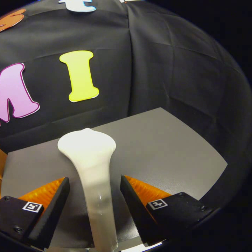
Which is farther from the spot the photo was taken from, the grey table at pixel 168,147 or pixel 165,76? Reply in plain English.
Pixel 165,76 is more distant.

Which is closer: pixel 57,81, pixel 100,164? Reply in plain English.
The closer one is pixel 100,164.

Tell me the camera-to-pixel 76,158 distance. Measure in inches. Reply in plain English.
The depth is 7.1 in.

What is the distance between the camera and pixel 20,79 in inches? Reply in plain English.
12.5 in, roughly.

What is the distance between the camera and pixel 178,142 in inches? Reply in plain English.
Somewhere near 10.0 in.

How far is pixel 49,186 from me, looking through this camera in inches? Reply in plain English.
Roughly 3.6 in from the viewpoint.

